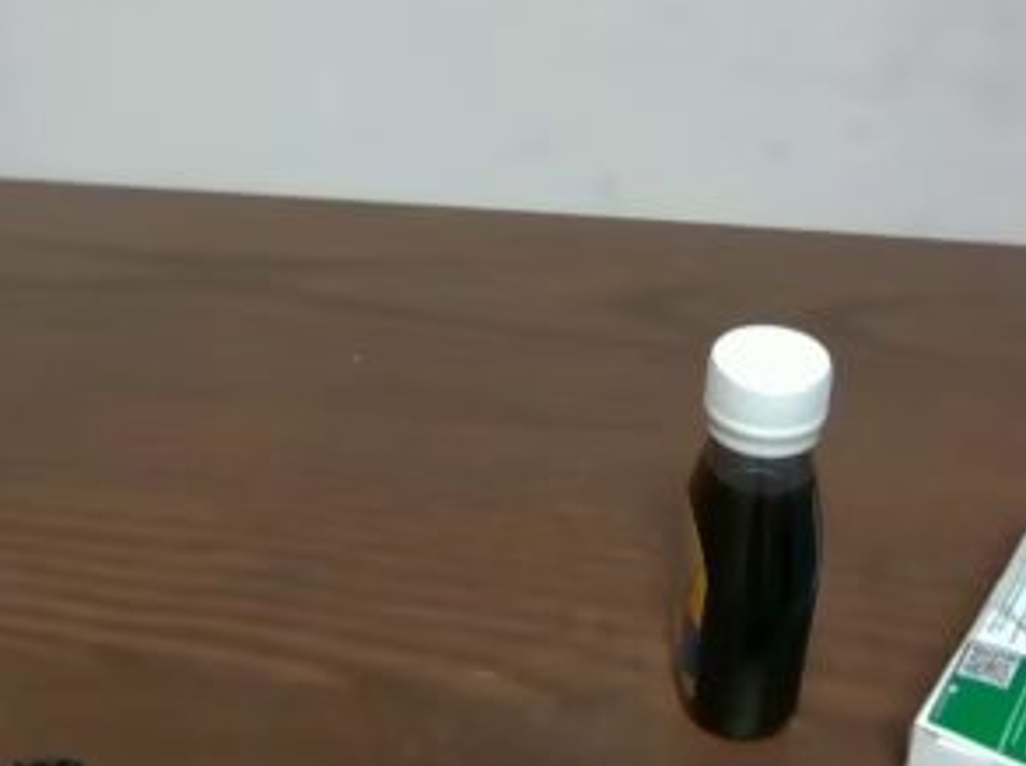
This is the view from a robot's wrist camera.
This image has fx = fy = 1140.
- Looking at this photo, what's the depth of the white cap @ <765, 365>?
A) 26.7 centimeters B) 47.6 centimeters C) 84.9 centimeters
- A
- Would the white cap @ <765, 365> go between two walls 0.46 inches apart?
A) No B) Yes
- A
